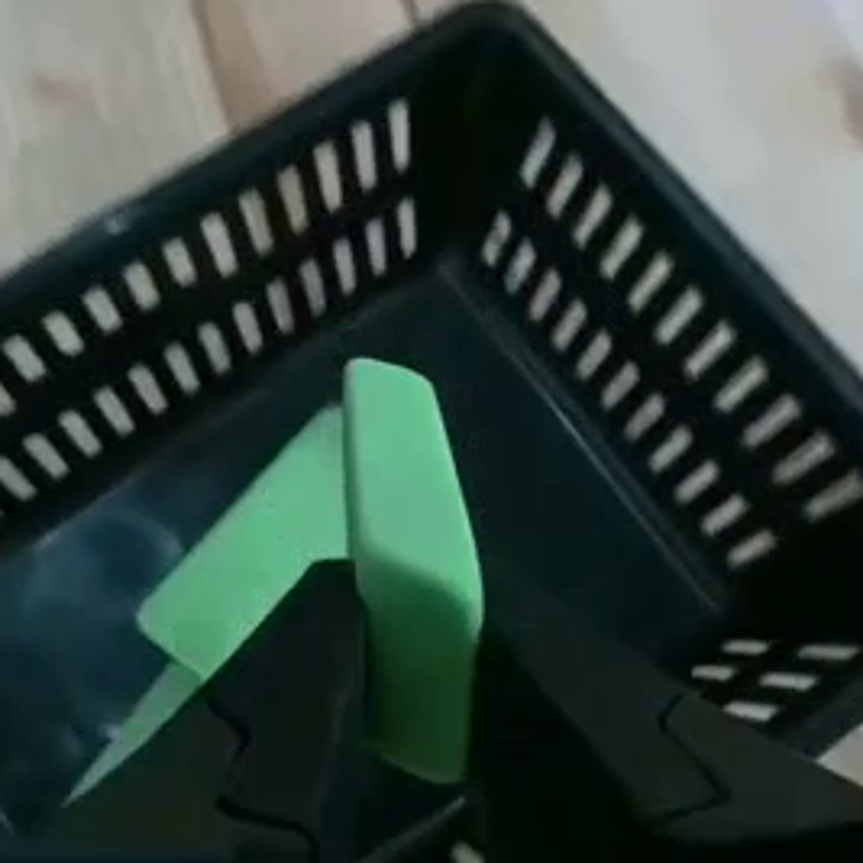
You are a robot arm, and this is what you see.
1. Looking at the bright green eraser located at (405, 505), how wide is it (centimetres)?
1.1
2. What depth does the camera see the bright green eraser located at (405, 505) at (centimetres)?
10.4
